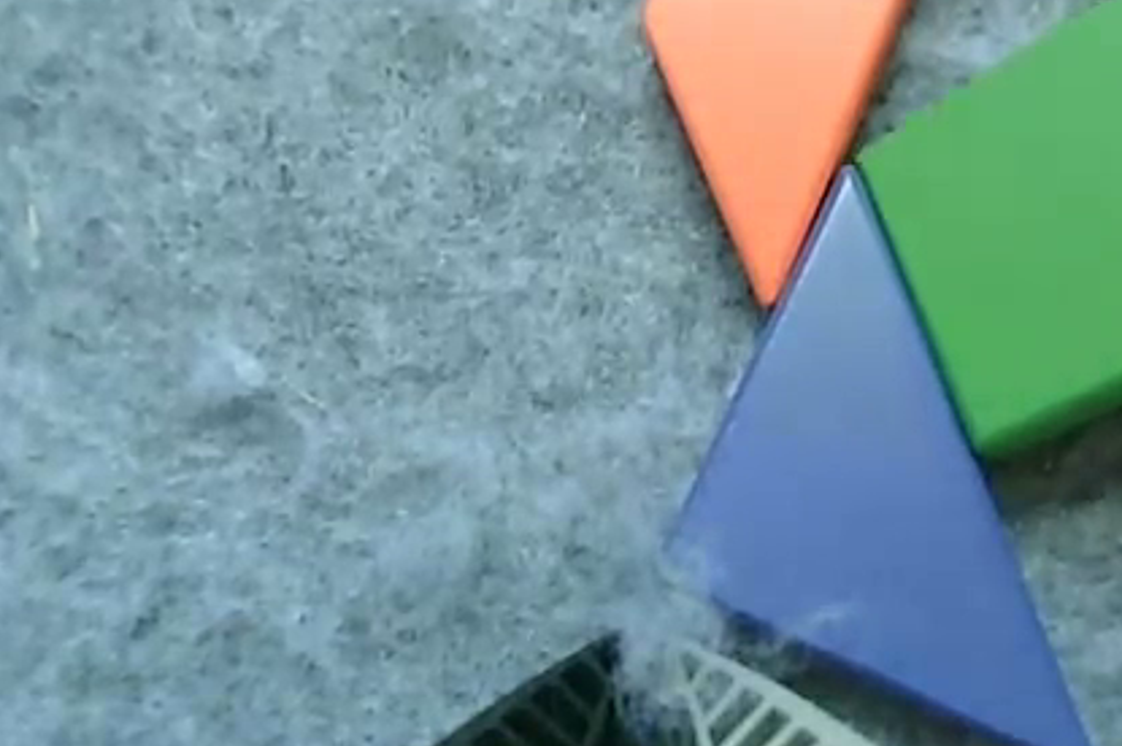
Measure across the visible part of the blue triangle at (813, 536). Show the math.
Actual size ~ 3.0 cm
Edge pixels: (698, 584), (980, 467)
Size in the image = sqrt((980 - 698)**2 + (584 - 467)**2) = 305 px
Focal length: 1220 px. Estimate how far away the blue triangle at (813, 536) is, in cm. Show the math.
Depth = focal length * actual size / size in the image = 1220 * 3.0 / 305 = 12.0 cm
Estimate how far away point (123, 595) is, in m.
0.137
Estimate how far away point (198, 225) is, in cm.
13.9
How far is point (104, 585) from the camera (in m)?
0.137
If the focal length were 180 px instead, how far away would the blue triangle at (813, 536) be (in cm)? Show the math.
Depth = focal length * actual size / size in the image = 180 * 3.0 / 305 = 1.8 cm
